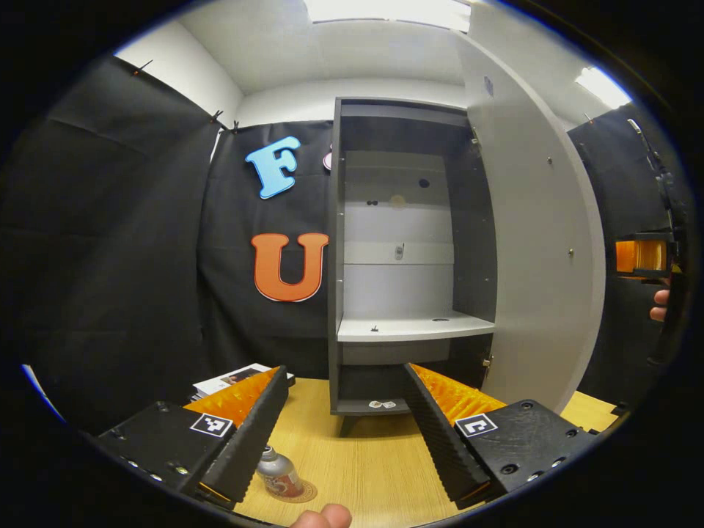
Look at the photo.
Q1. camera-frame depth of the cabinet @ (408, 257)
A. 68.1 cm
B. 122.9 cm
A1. A.

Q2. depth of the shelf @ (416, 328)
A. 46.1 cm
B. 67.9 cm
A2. A.

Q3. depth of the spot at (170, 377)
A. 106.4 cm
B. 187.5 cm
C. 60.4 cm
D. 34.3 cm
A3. C.

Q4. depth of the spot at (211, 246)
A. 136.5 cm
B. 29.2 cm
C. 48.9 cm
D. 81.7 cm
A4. D.

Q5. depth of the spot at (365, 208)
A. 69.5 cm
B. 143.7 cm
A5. A.

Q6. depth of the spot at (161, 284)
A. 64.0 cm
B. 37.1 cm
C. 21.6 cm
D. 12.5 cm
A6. A.

